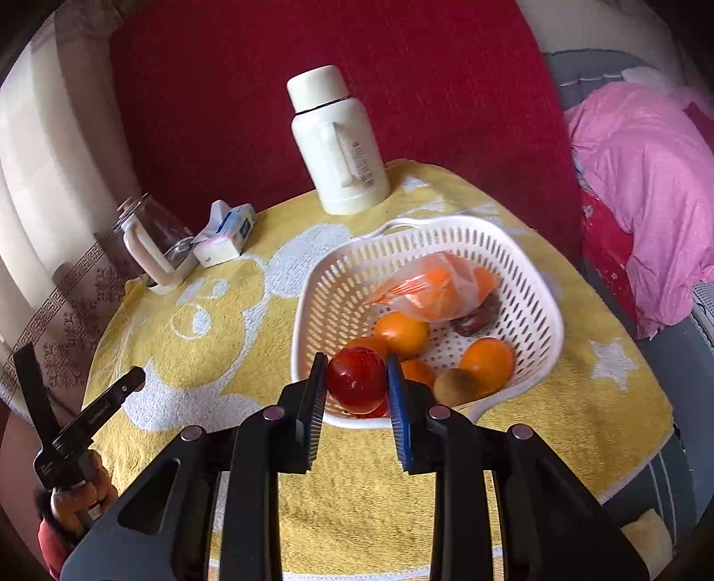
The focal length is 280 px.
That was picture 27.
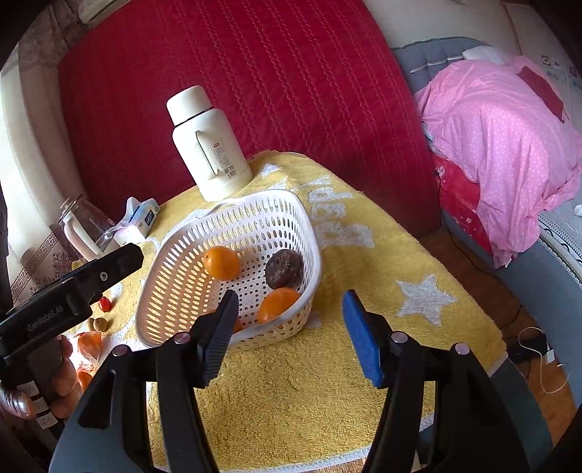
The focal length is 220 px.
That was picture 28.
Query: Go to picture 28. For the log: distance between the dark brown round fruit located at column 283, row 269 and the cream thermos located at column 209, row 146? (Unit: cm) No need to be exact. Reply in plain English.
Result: Around 31 centimeters.
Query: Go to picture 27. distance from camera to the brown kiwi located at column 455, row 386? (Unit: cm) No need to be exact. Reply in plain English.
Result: Roughly 15 centimeters from the viewpoint.
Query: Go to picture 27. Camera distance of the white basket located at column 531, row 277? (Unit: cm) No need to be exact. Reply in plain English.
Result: 15 centimeters, roughly.
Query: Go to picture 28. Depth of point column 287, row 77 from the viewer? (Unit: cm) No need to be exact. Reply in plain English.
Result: Depth: 78 centimeters.
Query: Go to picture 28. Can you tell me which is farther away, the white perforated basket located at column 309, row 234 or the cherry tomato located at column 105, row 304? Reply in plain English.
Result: The cherry tomato.
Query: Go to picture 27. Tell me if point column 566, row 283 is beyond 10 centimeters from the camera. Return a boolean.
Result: True
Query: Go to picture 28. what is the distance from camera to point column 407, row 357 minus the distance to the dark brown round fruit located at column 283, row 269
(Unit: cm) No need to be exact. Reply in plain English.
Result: -14 centimeters, approximately.
